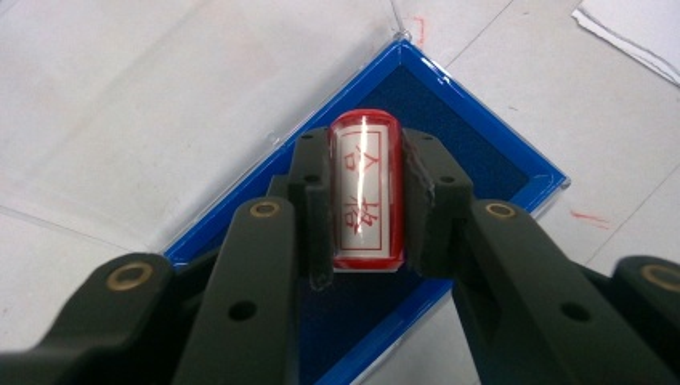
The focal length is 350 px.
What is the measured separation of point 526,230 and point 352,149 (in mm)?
51

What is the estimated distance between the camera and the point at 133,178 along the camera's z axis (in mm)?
164

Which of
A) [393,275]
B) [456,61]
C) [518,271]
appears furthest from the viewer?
[456,61]

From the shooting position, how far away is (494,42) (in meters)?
0.150

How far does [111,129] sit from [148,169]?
1.22 inches

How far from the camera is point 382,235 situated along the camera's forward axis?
3.93 inches

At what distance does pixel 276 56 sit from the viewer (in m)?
0.165

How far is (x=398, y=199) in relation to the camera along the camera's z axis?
103 mm

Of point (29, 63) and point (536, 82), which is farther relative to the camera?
point (29, 63)

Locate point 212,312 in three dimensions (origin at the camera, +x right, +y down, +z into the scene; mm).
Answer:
(-19, 18, 53)

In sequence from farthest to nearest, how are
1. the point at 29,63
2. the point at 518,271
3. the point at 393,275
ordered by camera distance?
the point at 29,63, the point at 393,275, the point at 518,271

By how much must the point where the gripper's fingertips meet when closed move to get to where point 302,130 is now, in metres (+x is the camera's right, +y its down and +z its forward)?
(-0.020, -0.020, 0.031)

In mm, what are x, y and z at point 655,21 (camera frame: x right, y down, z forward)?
(128, -69, 141)

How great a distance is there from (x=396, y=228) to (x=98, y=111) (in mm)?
164

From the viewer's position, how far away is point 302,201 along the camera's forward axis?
3.31 inches

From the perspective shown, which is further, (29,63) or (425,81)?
(29,63)

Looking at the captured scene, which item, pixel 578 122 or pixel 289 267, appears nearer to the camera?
pixel 289 267

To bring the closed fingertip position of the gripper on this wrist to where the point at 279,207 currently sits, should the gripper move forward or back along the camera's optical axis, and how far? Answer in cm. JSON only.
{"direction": "back", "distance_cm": 2.7}

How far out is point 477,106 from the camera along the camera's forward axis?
129mm

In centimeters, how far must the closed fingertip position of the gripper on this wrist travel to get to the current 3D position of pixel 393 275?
4.1

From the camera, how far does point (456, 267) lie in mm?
86

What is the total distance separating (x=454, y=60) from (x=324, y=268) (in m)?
0.113

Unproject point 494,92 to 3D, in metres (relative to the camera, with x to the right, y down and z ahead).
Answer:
(0.065, -0.042, 0.146)

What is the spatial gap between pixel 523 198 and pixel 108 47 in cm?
21.0

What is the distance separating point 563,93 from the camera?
0.466 feet

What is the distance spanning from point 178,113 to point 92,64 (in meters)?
0.060

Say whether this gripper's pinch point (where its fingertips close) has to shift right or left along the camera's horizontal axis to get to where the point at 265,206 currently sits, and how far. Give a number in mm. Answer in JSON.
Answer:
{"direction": "left", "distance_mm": 22}
